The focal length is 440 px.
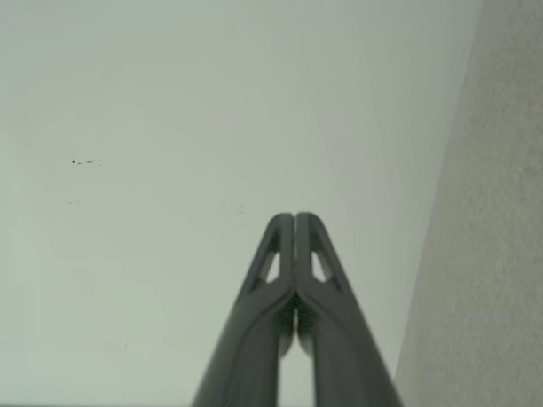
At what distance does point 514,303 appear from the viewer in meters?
0.262

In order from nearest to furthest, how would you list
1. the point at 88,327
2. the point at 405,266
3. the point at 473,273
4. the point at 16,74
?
the point at 473,273, the point at 16,74, the point at 405,266, the point at 88,327

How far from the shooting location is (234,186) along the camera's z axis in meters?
0.707

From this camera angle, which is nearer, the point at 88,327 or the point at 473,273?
the point at 473,273

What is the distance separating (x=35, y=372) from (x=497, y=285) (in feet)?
3.599

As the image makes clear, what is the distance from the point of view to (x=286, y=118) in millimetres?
631

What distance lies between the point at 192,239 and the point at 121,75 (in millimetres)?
304

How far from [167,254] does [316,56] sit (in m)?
0.447

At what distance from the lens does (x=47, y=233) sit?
794 mm

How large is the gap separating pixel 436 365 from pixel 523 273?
7.81 inches

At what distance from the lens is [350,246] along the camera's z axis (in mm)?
757

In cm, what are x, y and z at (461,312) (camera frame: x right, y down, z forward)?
(15.6, 9.0, 34.8)

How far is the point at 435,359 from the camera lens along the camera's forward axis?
42.0 centimetres

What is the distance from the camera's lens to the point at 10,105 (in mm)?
651

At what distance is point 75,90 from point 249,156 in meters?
0.267

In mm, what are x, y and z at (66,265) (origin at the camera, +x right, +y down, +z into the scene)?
(-389, 118, 836)

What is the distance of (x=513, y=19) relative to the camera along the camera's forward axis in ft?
0.881

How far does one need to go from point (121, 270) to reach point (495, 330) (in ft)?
2.306

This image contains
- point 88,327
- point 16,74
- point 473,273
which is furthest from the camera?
point 88,327

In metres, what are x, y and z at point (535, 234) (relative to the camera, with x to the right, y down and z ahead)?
(0.151, 0.018, 0.240)

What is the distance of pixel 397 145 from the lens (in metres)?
0.645

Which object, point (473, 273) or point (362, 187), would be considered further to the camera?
point (362, 187)

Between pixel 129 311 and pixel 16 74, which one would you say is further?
pixel 129 311
